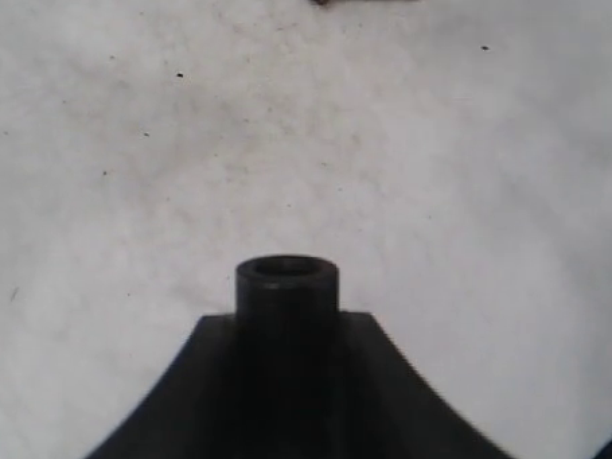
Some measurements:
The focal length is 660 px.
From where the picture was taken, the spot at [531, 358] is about 36.8 centimeters away.
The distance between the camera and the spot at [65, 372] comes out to 28.1 centimeters.
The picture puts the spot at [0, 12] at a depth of 28.4 centimeters.
